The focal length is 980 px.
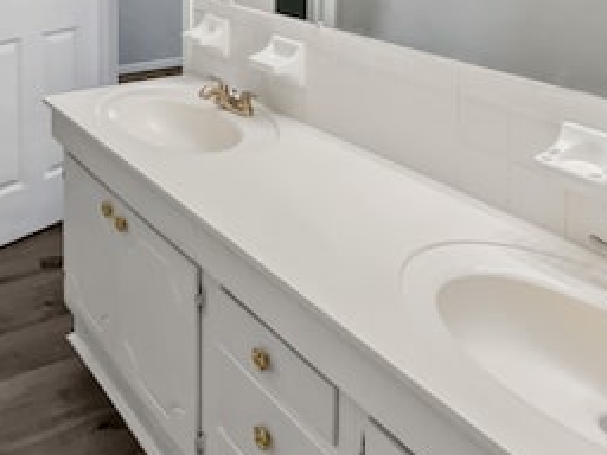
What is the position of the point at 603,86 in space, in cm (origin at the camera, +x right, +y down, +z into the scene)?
(50, -24, 168)

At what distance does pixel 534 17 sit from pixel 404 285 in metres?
0.63

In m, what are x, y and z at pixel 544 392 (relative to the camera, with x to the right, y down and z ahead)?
(0.34, 0.24, 1.46)

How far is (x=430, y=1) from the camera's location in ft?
6.72

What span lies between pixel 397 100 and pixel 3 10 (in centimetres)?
197

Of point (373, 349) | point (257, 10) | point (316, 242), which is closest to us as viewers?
point (373, 349)

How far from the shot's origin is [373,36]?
2.23m

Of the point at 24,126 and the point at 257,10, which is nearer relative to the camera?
the point at 257,10

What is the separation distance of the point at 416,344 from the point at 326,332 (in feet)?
0.62

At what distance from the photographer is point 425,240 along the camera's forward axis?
5.54 feet

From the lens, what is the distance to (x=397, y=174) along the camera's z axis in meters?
2.09

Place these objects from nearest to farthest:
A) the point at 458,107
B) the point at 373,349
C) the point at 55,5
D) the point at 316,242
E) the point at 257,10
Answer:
the point at 373,349 < the point at 316,242 < the point at 458,107 < the point at 257,10 < the point at 55,5

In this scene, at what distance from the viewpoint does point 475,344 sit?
1509 mm

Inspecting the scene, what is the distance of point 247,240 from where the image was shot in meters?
1.66

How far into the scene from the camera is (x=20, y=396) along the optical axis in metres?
2.70

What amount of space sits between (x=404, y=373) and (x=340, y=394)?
0.78 ft

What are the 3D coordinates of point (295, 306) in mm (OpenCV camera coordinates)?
(-15, 121, 1522)

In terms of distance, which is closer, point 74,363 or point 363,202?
point 363,202

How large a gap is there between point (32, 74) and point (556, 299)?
2725 millimetres

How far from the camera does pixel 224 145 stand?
254 centimetres

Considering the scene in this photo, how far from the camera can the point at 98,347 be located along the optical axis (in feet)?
8.92

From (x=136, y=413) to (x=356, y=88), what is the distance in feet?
3.24
